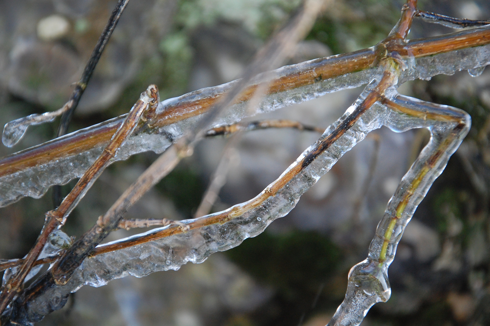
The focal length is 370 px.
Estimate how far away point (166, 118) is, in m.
0.099
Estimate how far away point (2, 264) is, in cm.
9.7
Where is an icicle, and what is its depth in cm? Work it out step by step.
Position in the image: (401, 202)
Endpoints: (350, 324), (444, 106)
Size in pixels = √((444 − 350)² + (324 − 106)²) = 237 px
True size ≈ 6.5 cm
Depth = focal length × true size / size in pixels = 370 × 6.5 / 237 = 10.1 cm
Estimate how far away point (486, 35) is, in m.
0.096
